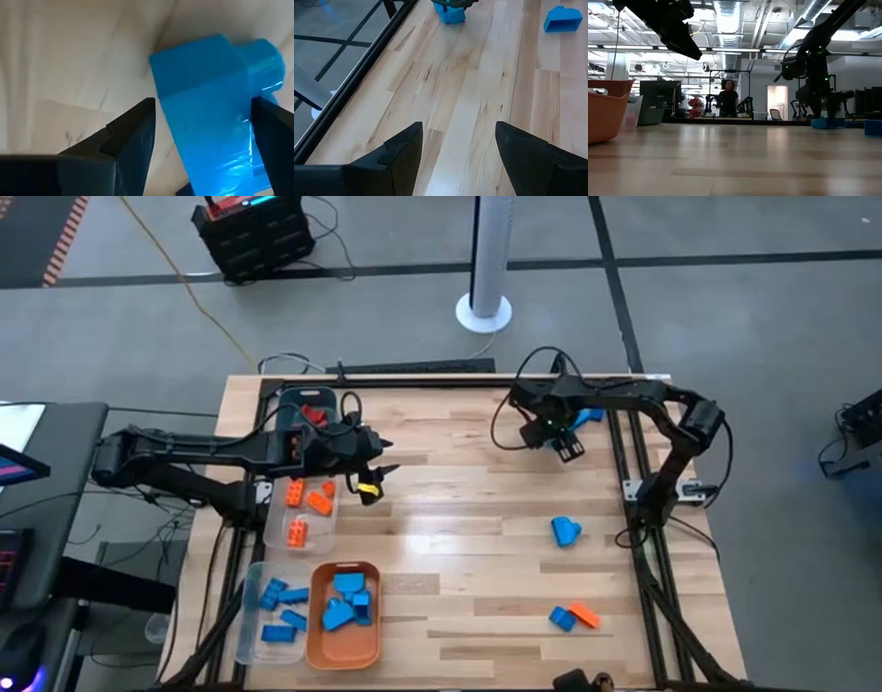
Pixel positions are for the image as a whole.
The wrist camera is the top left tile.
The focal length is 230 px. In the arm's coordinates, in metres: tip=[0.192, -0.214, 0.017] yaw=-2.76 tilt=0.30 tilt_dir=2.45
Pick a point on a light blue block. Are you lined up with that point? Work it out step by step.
Light blue block: pixel (216, 107)
Going straight down, the gripper lands at: (203, 108)
Offset right in the picture ≈ 0.003 m
Offset up in the picture ≈ 0.008 m
Picture right, in the arm's axes = (cos(yaw), sin(yaw)) = (cos(-2.76), sin(-2.76)) = (-0.928, -0.372)
Picture up, in the arm's axes = (-sin(yaw), cos(yaw)) = (0.372, -0.928)
Move = offset right × picture right + offset up × picture up = 0.003 × (-0.928, -0.372) + 0.008 × (0.372, -0.928) = (0.000, -0.009) m
Goal = tip + move = (0.192, -0.214) + (0.000, -0.009) = (0.192, -0.223) m
Length of the move = √(0.000² + (-0.009)²) = 0.009 m
Lined up (within 0.02 m)? 0.009 < 0.02, so yes
